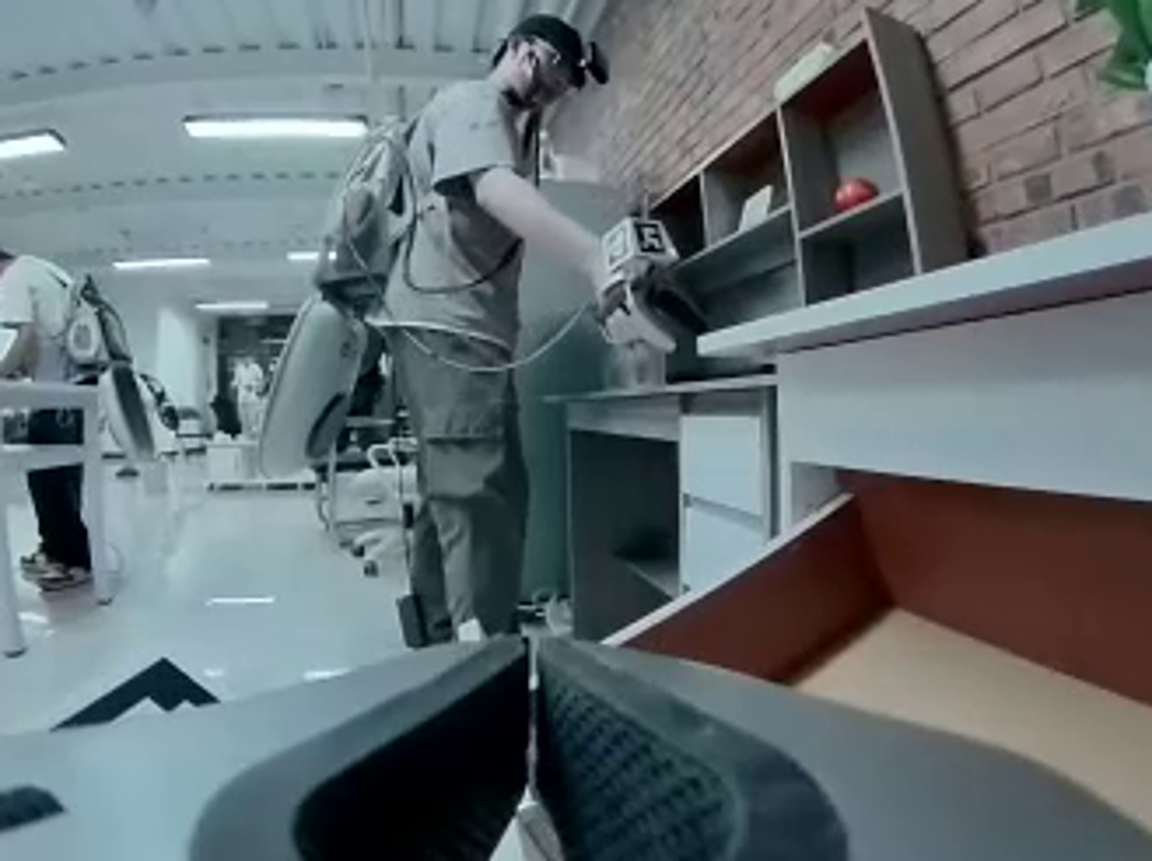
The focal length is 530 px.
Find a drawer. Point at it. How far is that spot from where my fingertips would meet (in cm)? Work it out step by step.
Where the fingertips would meet: at (494, 620), depth ≈ 10.7 cm
Drawer: at (723, 449), depth ≈ 68.8 cm
Ahead = object depth - fingertip depth = 68.8 - 10.7 = 58.1 cm
Right of the fingertips ≈ 27.3 cm
Down from the fingertips ≈ 5.3 cm
Straight-line distance = sqrt(ahead^2 + right^2 + down^2) = sqrt(58.1^2 + 27.3^2 + 5.3^2) = 64.4 cm
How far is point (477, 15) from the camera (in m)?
2.745
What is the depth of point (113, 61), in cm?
263.6
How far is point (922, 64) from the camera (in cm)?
69.5
